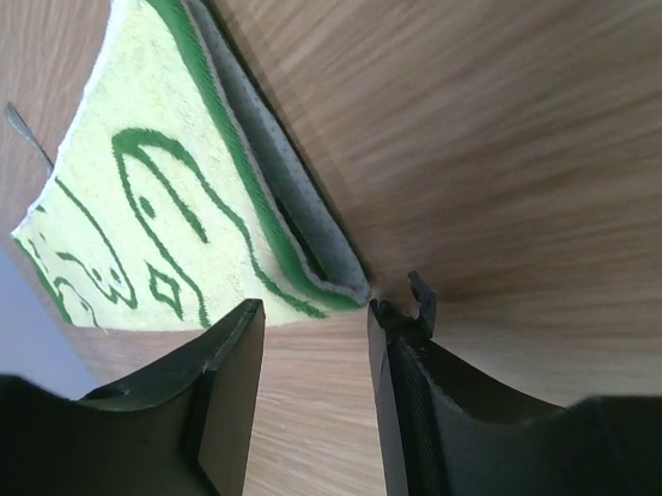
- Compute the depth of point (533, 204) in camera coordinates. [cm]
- about 9.7 cm
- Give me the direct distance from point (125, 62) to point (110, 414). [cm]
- about 15.1 cm
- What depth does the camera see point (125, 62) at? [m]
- about 0.162 m
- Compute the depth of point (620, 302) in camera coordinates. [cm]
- about 9.5 cm
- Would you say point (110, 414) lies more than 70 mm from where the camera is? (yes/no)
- no
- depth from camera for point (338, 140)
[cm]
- about 12.5 cm
